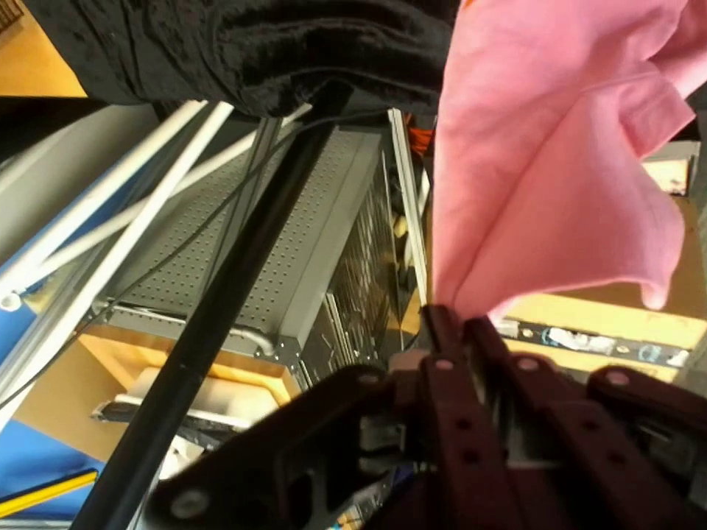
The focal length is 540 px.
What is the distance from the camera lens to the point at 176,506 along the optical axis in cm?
8.3

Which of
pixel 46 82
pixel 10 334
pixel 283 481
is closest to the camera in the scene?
pixel 283 481

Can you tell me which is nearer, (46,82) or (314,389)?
(314,389)

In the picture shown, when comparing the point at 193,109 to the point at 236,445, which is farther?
the point at 193,109

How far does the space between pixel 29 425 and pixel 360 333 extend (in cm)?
88.4

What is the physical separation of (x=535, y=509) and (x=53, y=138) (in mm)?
1334

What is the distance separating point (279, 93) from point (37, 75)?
1.161ft

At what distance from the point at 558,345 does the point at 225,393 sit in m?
0.662

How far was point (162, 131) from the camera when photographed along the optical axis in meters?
1.172

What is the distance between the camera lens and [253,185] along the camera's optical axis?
48.28 inches

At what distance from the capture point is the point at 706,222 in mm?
1632

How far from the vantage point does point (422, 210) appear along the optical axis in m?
1.768

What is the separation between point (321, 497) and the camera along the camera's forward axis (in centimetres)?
11.0

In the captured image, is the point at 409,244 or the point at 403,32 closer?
the point at 403,32

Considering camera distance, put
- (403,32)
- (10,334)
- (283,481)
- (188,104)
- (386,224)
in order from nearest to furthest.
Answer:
1. (283,481)
2. (403,32)
3. (188,104)
4. (10,334)
5. (386,224)

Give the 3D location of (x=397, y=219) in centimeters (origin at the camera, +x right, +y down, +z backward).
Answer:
(15.2, -15.8, -187.9)

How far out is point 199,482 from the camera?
0.088 meters

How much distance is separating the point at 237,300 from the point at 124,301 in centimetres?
94.8

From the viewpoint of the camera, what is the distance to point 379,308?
1852mm

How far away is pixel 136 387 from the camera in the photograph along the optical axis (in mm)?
1210

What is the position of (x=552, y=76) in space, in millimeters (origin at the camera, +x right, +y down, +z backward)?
(67, -64, -182)

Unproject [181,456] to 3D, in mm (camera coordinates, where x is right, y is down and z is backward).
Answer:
(-362, 405, -1138)

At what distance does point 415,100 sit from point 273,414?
1.595ft
